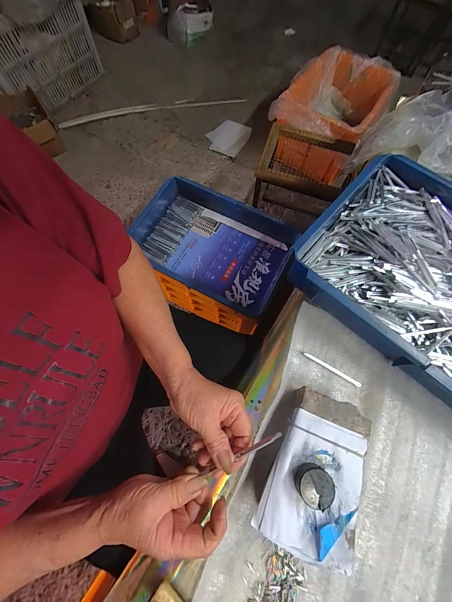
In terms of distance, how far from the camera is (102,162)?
1.053 m

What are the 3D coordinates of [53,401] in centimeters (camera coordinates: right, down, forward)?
(-15.3, 8.9, 21.9)

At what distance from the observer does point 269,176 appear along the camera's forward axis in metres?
0.761

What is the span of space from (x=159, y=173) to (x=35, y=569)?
4.037 feet

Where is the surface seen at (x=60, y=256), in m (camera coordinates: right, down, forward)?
(-0.140, -0.038, 0.208)

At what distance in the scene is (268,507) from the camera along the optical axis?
277 millimetres

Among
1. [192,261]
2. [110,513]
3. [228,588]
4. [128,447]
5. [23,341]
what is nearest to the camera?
[23,341]

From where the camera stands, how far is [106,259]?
277 millimetres

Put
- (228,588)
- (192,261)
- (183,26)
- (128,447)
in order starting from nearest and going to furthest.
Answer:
(228,588)
(128,447)
(192,261)
(183,26)

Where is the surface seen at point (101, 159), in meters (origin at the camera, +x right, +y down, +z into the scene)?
(-0.539, -0.614, 1.067)

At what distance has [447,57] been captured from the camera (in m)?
1.196

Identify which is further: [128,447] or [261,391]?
[128,447]

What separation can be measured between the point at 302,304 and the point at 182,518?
0.984 ft

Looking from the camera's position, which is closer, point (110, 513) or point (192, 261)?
point (110, 513)

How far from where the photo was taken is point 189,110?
1143 millimetres

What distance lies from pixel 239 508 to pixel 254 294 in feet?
1.549

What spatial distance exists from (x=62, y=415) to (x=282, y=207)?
1.006 m

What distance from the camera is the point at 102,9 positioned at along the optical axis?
3.610 ft

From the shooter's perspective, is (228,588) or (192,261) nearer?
(228,588)

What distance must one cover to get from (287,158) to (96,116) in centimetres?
86.0

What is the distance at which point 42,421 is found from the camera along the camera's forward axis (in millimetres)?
212

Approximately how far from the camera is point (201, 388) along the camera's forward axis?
266mm

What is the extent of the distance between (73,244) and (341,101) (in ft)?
4.481
